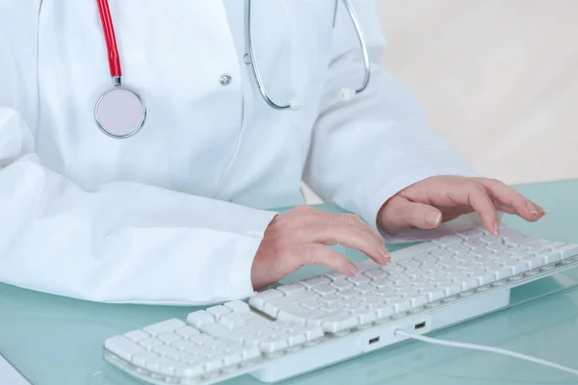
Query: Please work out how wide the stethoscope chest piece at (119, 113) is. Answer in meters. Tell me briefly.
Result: Around 0.045 metres, I'd say.
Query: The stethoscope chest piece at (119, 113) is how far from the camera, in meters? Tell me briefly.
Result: Depth: 1.115 metres.
